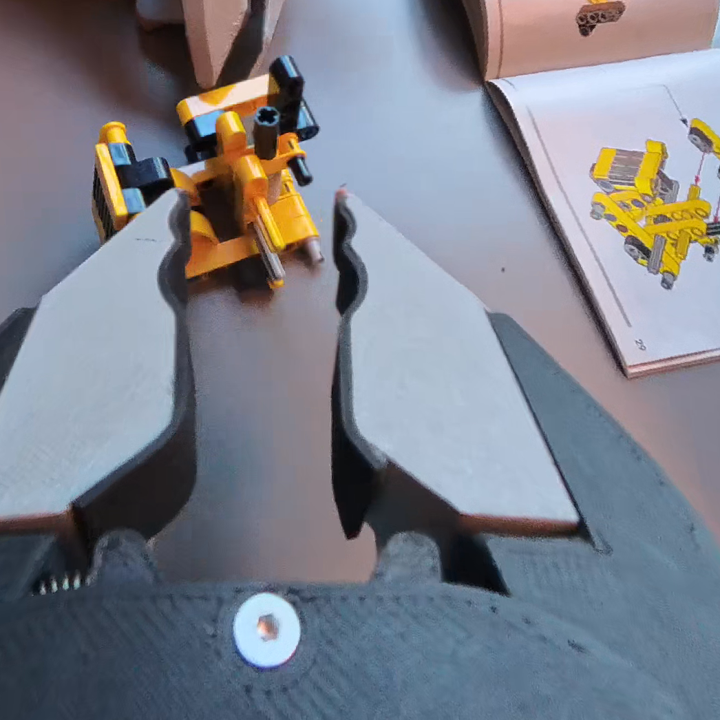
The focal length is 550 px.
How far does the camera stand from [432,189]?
0.648ft

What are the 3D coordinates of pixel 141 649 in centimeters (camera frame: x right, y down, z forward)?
(-2.0, 2.4, 5.2)

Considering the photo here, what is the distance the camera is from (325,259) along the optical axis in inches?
7.18

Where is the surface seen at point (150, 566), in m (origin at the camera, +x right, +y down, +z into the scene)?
(-0.023, 0.021, 0.061)

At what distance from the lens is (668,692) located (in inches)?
2.45

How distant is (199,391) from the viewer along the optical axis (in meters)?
0.164

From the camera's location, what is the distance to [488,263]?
0.193 meters

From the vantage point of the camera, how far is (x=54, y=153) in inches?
6.85

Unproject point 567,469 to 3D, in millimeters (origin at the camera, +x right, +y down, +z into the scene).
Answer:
(24, 12, 78)

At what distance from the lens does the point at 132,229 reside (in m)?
0.106

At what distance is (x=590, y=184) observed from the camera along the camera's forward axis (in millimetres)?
205

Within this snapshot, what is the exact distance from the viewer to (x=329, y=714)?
5.2 cm
